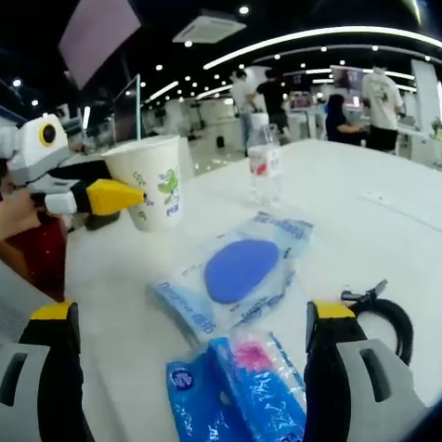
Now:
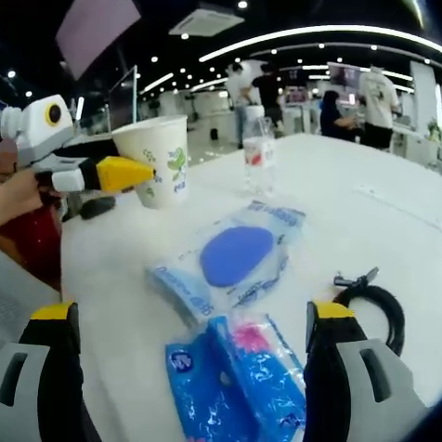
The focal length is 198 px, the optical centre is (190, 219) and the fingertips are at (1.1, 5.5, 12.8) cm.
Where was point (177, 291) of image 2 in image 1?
[179, 308]
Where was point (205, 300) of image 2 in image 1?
[208, 317]
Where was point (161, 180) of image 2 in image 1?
[152, 203]
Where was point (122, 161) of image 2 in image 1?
[112, 184]
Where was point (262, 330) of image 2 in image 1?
[265, 348]
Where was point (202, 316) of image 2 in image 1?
[204, 334]
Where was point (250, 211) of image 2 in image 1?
[256, 223]
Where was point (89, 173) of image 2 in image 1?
[80, 196]
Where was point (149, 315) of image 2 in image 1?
[151, 331]
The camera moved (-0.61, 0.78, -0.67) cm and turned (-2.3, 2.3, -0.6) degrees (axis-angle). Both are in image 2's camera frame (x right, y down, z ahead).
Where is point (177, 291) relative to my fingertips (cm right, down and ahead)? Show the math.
Same point in image 1: (179, 308)
Lens distortion: small
Without the rotation = (179, 308) rotated by (2.3, -2.3, 0.6) degrees = (170, 299)
Parallax in y = 299 - 291 = 8 px, too small to triangulate
Depth by eye: about 19.3 cm
Right of the camera: about -1.4 cm
Down from the camera: about 7.4 cm
From the fingertips = (right, down, depth) - fingertips = (-1.4, 7.4, 19.3) - (1.1, 5.5, 12.8) = (-2.5, 1.9, 6.5) cm
Is that point where the fingertips would close? no
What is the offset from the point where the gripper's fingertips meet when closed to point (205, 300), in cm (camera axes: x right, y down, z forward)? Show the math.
Same point in image 1: (208, 317)
Lens distortion: too large to triangulate
Depth by eye: about 19.0 cm
Right of the camera: about 1.5 cm
Down from the camera: about 8.4 cm
From the fingertips = (right, down, depth) - fingertips = (1.5, 8.4, 19.0) - (1.1, 5.5, 12.8) = (0.4, 2.9, 6.2) cm
Is that point where the fingertips would close? no
